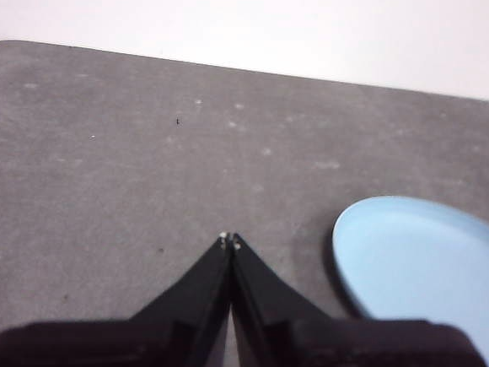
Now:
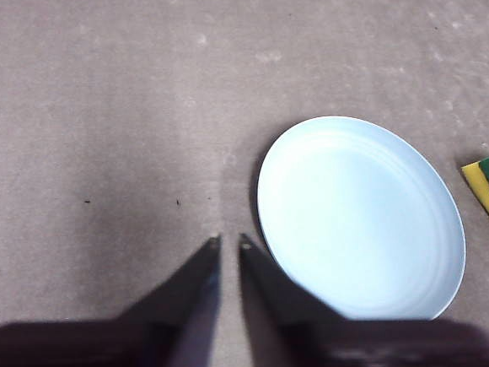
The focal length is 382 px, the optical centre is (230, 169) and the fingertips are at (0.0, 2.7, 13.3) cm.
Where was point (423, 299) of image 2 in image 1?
out of view
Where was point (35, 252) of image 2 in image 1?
[105, 286]
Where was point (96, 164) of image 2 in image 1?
[171, 223]
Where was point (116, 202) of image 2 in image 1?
[188, 254]
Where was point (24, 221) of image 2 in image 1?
[99, 259]
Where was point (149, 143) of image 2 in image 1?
[221, 212]
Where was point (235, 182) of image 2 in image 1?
[307, 249]
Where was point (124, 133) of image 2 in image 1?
[198, 204]
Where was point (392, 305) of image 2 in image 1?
out of view
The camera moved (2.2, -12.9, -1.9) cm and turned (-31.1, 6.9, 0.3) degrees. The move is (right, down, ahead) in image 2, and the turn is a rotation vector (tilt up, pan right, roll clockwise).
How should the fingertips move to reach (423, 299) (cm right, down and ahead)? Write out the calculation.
Same point in image 1: out of view, so can't triangulate
Estimated depth ≈ 32.6 cm
Right of the camera = (x − centre x) × depth ÷ focal length = (423 − 230) × 32.6 ÷ 382 = 16.5 cm
Down from the camera = (y − centre y) × depth ÷ focal length = (299 − 169) × 32.6 ÷ 382 = 11.1 cm
From the fingertips = (right, down, depth) − fingertips = (16.5, 11.1, 32.6) − (0.0, 2.7, 13.3) = (16.5, 8.4, 19.3) cm
If I closed now, would that point be between the fingertips? no
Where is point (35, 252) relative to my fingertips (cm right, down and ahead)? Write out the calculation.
Same point in image 1: (105, 286)
Lens distortion: small
Corrected for the turn = (105, 286) rotated by (31.1, -6.9, -0.3) degrees = (53, 74)
Parallax in y = 74 − 252 = -178 px
Pixels from centre = 74 − 169 = -95 px
Depth = (focal length × move down − pixels from centre × move ahead) ÷ parallax = (382 × (-12.9) − (-95) × (-1.9)) ÷ (-178) = (-4927.8 − 180.5) ÷ (-178) = -5108.3 ÷ (-178) = 28.7 cm
Right of the camera ≈ -14.5 cm
Down from the camera ≈ 6.2 cm
From the fingertips = (right, down, depth) − fingertips = (-14.5, 6.2, 28.7) − (0.0, 2.7, 13.3) = (-14.5, 3.5, 15.4) cm
If I closed now, would that point be between the fingertips? no
